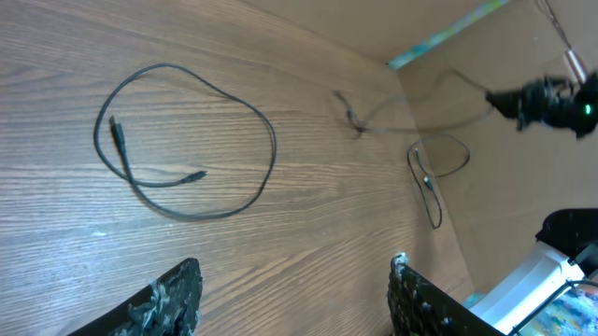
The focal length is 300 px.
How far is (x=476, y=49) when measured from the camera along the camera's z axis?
3.115 ft

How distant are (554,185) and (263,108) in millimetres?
809

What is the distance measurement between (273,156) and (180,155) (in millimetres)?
173

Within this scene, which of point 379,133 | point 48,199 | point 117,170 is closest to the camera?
point 48,199

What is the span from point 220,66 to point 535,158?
869 mm

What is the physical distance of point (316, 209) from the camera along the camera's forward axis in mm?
586

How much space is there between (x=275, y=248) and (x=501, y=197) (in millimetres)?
763

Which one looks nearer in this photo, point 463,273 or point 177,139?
point 177,139

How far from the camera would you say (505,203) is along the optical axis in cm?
89.3

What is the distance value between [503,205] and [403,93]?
0.492 metres

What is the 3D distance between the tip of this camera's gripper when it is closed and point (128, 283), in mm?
326

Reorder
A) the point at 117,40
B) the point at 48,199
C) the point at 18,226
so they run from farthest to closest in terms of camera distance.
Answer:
the point at 117,40 > the point at 48,199 > the point at 18,226

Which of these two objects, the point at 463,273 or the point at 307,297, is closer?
the point at 307,297

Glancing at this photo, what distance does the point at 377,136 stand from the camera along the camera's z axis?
85.5 cm

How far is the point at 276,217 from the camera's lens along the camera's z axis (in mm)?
515

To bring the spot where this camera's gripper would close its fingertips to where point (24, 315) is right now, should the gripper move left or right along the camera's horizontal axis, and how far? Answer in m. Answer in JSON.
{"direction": "left", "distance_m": 0.253}

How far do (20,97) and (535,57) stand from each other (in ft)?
3.662

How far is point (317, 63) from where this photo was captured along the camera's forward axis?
77.0cm

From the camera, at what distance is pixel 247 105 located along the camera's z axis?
21.98 inches

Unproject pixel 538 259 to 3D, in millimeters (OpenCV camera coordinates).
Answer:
(363, 139, 457)

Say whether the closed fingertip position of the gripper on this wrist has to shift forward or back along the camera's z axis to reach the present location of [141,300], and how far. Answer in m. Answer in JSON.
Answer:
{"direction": "back", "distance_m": 0.029}

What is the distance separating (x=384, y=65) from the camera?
1.075 meters

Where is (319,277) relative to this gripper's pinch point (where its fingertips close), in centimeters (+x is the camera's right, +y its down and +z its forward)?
(3.5, 15.8, 43.8)

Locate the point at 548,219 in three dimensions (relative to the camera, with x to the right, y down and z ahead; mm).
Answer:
(390, 81, 472)

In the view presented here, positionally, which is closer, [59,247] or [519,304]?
[59,247]

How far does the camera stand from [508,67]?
0.885 m

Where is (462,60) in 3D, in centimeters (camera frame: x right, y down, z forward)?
(52.6, -35.2, 97.9)
